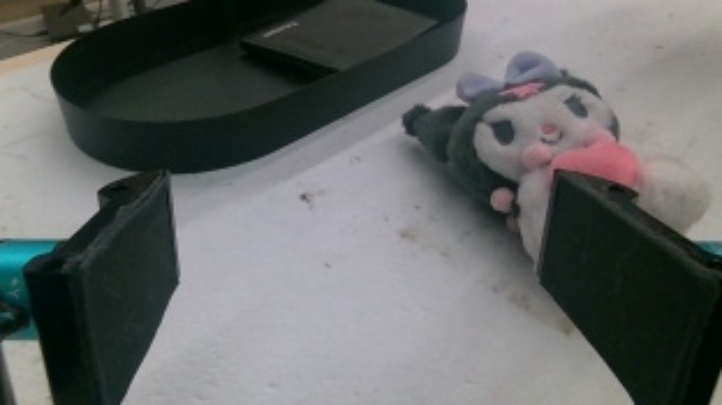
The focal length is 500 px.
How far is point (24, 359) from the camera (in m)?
0.170
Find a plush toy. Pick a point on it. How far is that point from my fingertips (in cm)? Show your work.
Where the fingertips would meet: at (357, 227), depth: about 11.4 cm
Plush toy: at (533, 128), depth: about 19.4 cm
Forward = object depth - fingertip depth = 19.4 - 11.4 = 8.0 cm
Right of the fingertips: about 7.5 cm
Down from the fingertips: about -3.3 cm
Total distance = sqrt(forward^2 + right^2 + down^2) = sqrt(8.0^2 + 7.5^2 + (-3.3)^2) = 11.5 cm
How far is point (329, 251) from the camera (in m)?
0.210
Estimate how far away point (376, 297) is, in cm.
19.0
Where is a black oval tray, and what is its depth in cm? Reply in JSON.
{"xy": [172, 105], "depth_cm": 30.4}
